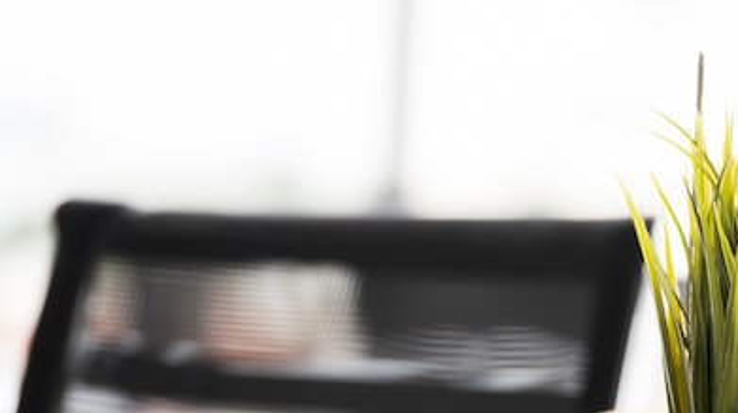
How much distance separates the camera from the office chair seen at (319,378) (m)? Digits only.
1.86
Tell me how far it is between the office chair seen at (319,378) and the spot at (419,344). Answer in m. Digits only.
0.09
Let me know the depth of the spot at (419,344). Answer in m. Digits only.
1.83
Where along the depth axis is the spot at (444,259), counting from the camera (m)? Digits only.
1.85
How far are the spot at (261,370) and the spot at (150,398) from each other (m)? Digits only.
0.09
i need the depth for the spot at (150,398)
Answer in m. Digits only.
1.87
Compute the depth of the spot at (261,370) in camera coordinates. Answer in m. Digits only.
1.87
